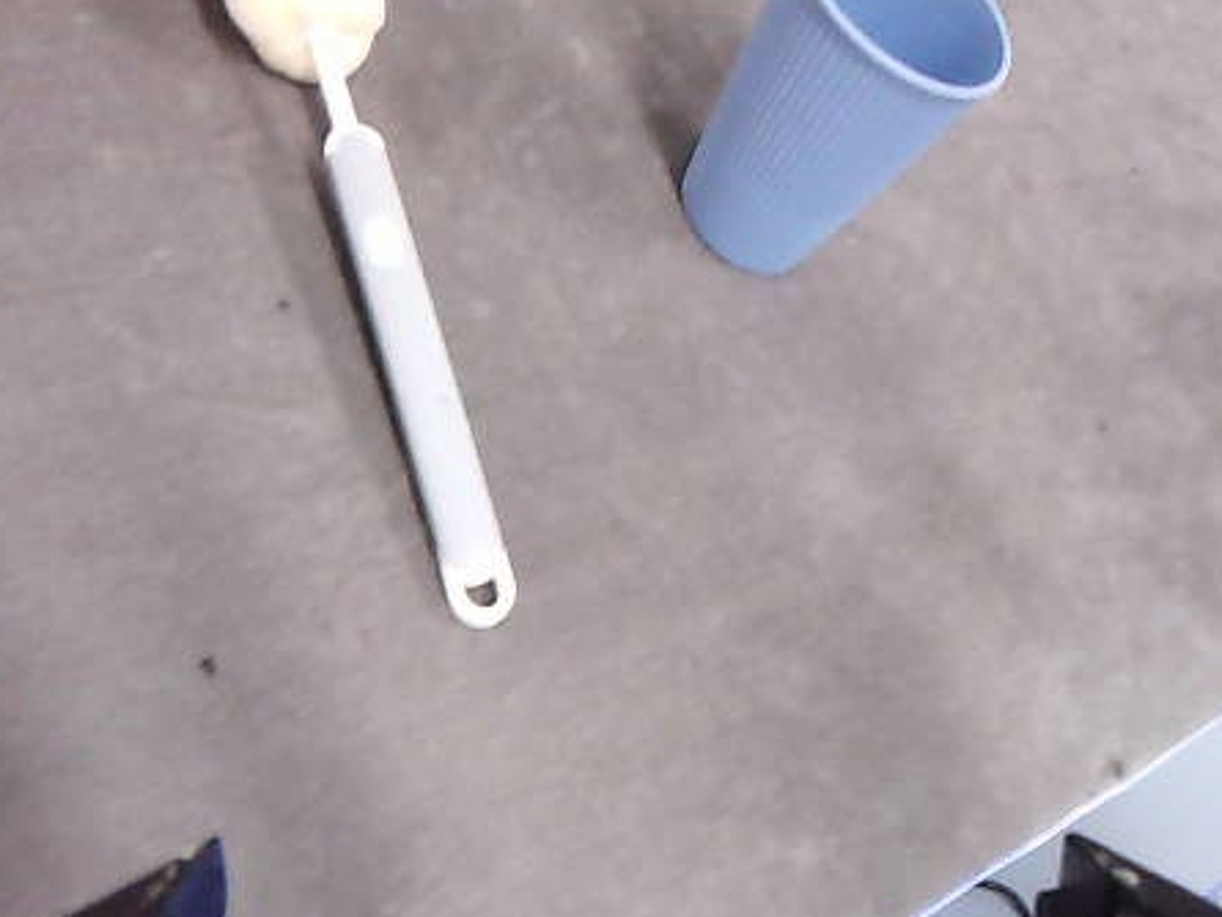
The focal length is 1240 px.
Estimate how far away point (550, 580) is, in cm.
37.5
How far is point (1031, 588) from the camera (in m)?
0.47
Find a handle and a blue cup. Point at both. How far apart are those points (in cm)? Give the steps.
Handle: pixel (476, 575), depth: about 35.5 cm
Blue cup: pixel (860, 64), depth: about 39.1 cm
Difference across the image: about 19.8 cm
Depth difference = 39.1 - 35.5 = 3.6 cm
Straight-line distance = sqrt(difference across the image^2 + depth difference^2) = sqrt(19.8^2 + 3.6^2) = 20.1 cm
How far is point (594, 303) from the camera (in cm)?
42.9
